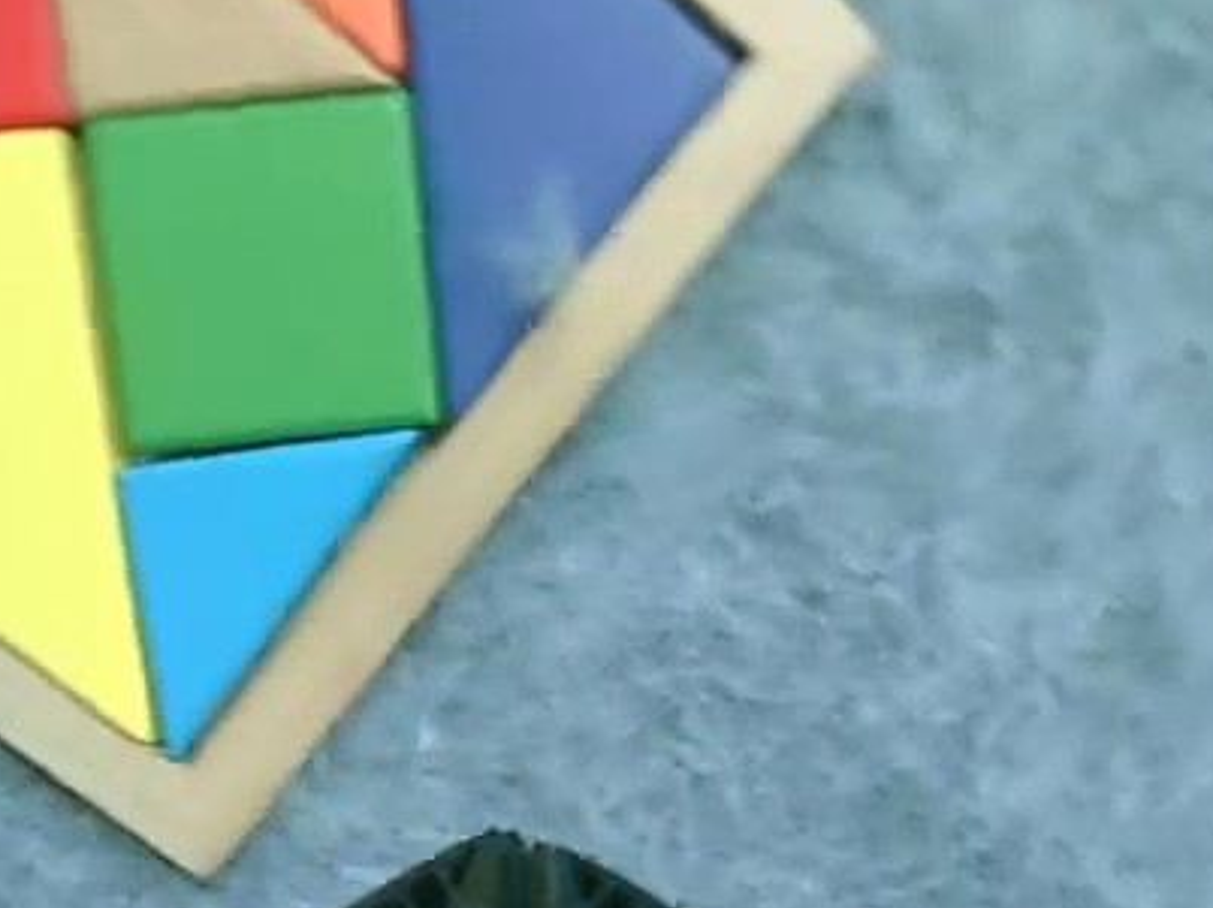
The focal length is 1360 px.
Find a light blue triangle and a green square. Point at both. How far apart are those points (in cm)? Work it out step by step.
Light blue triangle: pixel (233, 535), depth ≈ 15.5 cm
Green square: pixel (254, 227), depth ≈ 14.7 cm
Gap across the image ≈ 3.3 cm
Depth gap = 15.5 − 14.7 = 0.8 cm
Distance = √(gap across the image² + depth gap²) = √(3.3² + 0.8²) = 3.4 cm
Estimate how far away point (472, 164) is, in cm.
14.8
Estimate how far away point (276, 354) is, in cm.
15.0
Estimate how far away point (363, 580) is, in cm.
15.8
